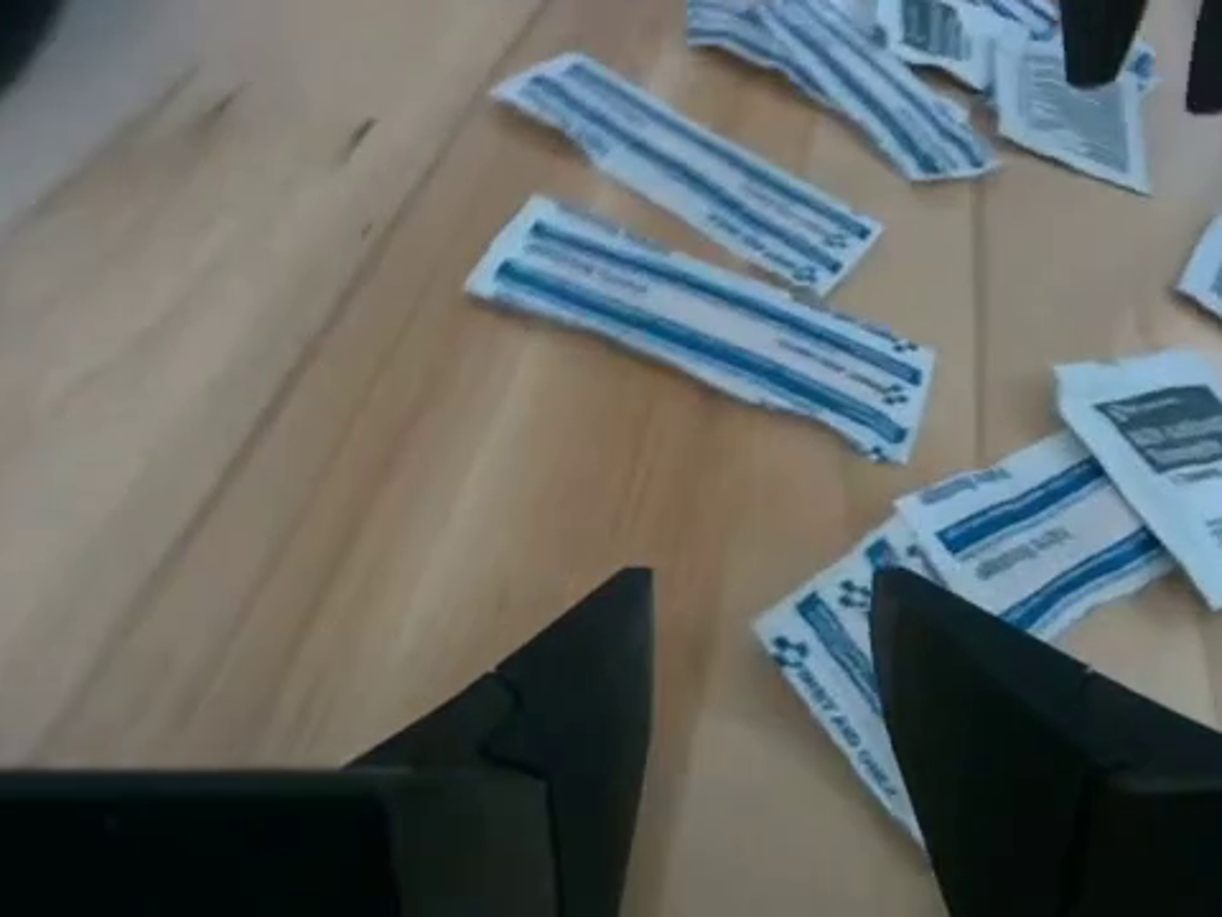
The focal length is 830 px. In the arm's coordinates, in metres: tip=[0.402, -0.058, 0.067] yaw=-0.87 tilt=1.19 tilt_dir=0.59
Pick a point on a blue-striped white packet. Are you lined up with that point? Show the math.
Blue-striped white packet: pixel (996, 538)
Spot straight below the gripper: (733, 677)
Offset right in the picture ≈ 0.046 m
Offset up in the picture ≈ 0.029 m
Picture right, in the arm's axes = (cos(yaw), sin(yaw)) = (cos(-0.87), sin(-0.87)) = (0.645, -0.764)
Picture up, in the arm's axes = (-sin(yaw), cos(yaw)) = (0.764, 0.645)
Move = offset right × picture right + offset up × picture up = 0.046 × (0.645, -0.764) + 0.029 × (0.764, 0.645) = (0.052, -0.016) m
Target = tip + move = (0.402, -0.058) + (0.052, -0.016) = (0.454, -0.074) m
Distance to move = √(0.052² + (-0.016)²) = 0.054 m
Lined up (within 0.02 m)? 0.054 ≥ 0.02, so no
